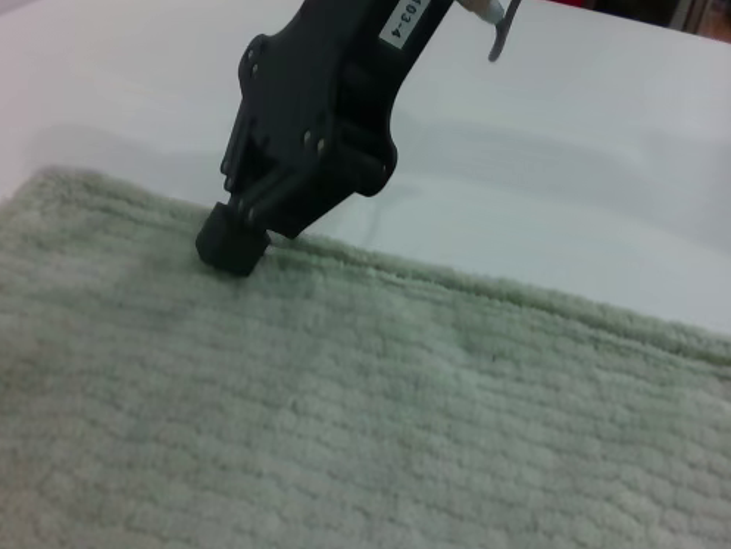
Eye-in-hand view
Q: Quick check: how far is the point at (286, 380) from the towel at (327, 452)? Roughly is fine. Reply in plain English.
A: Straight line: 31 millimeters.
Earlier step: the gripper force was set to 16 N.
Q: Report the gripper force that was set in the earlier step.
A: 16 N
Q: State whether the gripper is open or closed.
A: It looks closed.
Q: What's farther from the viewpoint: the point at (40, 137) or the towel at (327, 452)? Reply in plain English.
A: That would be the point at (40, 137).
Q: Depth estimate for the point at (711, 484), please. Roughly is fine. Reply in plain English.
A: Estimated at 261 millimeters.
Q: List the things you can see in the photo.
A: A pale green ribbed cloth, a white surface and a black robotic gripper with a white label are in view.
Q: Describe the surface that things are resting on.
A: They are on a smooth, plain white surface.
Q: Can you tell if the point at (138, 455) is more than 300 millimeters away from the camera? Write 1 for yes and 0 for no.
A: 0
